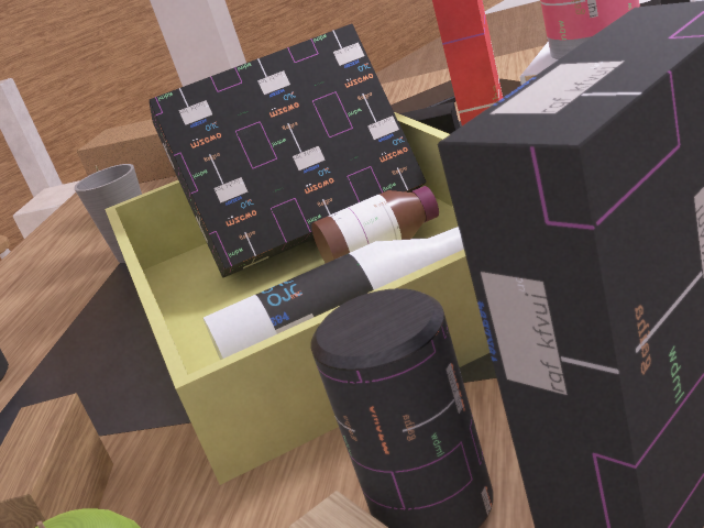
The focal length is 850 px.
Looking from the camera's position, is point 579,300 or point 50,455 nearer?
point 579,300

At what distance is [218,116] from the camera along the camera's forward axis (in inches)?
29.53

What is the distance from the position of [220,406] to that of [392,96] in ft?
2.51

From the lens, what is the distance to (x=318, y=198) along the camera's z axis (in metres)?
0.76

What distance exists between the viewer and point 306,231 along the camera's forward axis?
749 mm

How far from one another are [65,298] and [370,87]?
38.0 centimetres

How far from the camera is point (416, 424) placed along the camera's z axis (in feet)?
1.28

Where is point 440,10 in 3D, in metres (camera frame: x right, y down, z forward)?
(0.082, -0.236, 0.787)

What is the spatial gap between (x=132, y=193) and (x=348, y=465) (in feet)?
1.57

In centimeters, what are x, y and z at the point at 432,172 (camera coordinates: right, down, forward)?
(7.6, -8.7, 79.9)

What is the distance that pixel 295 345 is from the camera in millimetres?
513

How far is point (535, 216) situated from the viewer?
11.99 inches

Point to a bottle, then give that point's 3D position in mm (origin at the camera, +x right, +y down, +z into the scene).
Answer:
[374,221], at (19, -36, 715)

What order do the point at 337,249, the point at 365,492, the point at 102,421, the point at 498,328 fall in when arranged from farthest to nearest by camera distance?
the point at 337,249 > the point at 102,421 > the point at 365,492 > the point at 498,328

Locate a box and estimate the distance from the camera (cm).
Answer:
(283, 145), 75.7 cm

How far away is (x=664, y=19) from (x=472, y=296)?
0.736ft

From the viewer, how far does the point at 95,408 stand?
0.65 metres

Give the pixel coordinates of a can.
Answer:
(404, 410)

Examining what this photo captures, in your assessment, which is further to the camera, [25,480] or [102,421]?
[102,421]

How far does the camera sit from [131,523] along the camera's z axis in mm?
426
